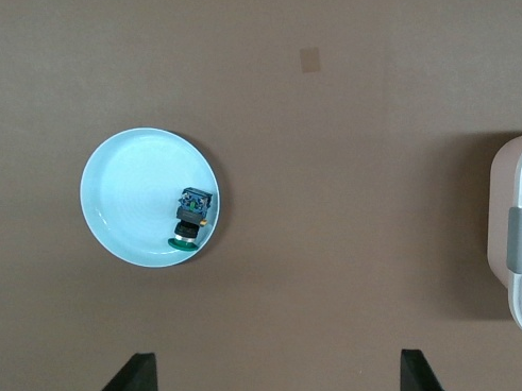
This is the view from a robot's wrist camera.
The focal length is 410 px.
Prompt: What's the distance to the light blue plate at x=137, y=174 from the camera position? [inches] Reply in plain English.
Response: The range from the camera to the light blue plate at x=137, y=174 is 21.6 inches.

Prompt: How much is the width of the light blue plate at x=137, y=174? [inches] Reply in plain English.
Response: The estimated width of the light blue plate at x=137, y=174 is 7.2 inches.

